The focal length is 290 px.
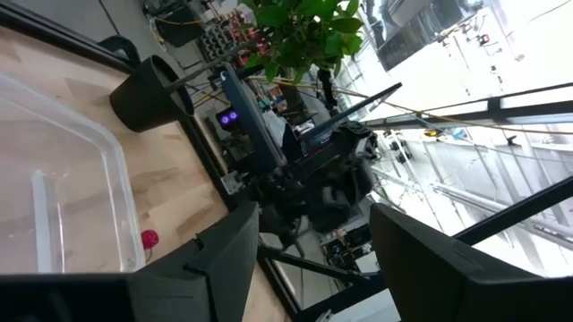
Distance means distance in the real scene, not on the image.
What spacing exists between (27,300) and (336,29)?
0.44 meters

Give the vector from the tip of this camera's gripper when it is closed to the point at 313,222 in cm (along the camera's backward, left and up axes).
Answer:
(-41.3, -3.4, -8.7)

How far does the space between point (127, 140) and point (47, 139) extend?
6.10 inches

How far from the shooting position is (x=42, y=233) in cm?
25.6

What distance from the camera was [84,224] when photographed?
302 mm

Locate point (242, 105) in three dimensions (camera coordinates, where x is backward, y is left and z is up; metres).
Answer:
(-1.102, 0.178, 0.219)

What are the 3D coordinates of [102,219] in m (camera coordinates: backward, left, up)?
(-0.328, 0.213, -0.064)

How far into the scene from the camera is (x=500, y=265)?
0.06m

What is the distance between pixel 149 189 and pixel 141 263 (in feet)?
0.74

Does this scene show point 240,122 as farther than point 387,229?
Yes

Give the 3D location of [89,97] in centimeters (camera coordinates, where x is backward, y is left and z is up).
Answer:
(-42.5, 29.6, 9.9)

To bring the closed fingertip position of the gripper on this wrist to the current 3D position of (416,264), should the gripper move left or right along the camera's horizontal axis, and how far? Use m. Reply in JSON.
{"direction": "right", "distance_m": 0.023}

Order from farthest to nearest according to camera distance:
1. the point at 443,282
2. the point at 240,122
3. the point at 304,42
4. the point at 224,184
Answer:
1. the point at 240,122
2. the point at 224,184
3. the point at 304,42
4. the point at 443,282

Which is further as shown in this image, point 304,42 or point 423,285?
point 304,42

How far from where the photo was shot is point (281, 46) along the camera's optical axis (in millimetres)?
443

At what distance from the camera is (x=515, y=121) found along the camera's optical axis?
1.71 m

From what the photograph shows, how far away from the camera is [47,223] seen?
0.26m

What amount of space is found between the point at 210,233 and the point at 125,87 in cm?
47.5

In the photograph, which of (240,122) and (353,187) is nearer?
(353,187)

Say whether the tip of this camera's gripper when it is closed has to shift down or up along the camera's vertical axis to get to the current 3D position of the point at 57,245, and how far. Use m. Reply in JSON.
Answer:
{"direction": "down", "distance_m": 0.056}

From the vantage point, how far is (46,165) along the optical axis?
294 mm

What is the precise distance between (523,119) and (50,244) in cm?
213.1

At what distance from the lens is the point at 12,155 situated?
0.27 meters

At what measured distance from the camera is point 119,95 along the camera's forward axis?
1.525ft

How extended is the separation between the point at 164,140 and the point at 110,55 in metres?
0.18

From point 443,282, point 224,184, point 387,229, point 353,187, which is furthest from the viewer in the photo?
point 224,184

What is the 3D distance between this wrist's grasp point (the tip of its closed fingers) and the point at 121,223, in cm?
24.1
